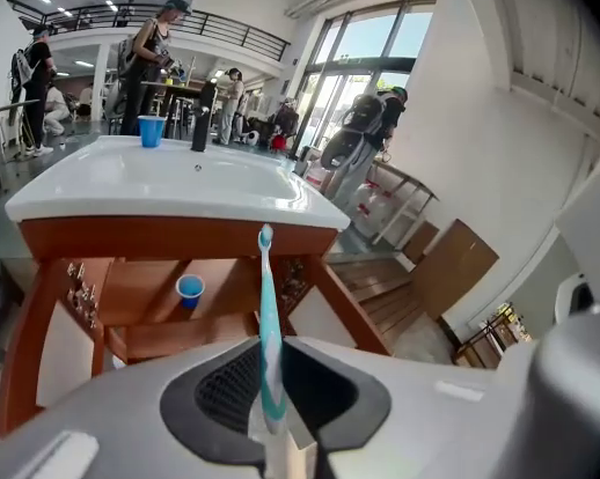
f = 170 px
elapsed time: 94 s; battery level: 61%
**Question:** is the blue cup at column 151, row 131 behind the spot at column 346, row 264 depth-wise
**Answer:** No

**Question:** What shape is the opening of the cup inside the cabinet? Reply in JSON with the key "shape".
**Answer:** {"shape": "round"}

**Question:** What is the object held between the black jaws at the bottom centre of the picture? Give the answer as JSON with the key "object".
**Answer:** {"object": "toothbrush"}

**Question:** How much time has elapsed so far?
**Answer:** So far, 94 seconds have elapsed.

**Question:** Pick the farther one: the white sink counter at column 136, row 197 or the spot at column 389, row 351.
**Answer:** My answer is the spot at column 389, row 351.

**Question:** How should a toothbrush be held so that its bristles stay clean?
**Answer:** Grip it by the handle and keep the bristles from touching other surfaces.

